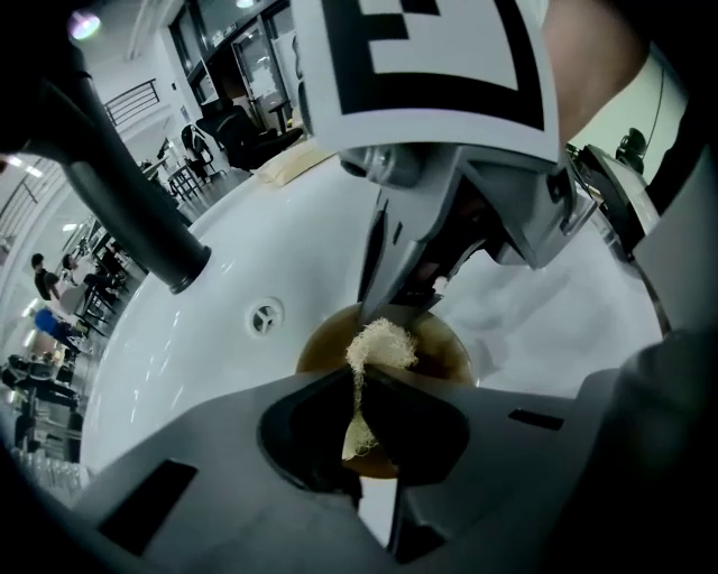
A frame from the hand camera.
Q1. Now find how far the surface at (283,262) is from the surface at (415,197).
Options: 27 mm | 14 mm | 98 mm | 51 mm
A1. 98 mm

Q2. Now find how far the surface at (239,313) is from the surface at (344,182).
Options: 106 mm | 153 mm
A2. 153 mm

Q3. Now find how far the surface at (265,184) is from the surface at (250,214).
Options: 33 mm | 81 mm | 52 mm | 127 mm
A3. 52 mm

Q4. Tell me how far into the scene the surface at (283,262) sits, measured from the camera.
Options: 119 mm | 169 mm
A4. 119 mm

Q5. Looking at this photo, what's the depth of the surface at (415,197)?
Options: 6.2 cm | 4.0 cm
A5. 6.2 cm

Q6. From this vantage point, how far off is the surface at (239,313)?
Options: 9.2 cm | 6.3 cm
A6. 9.2 cm

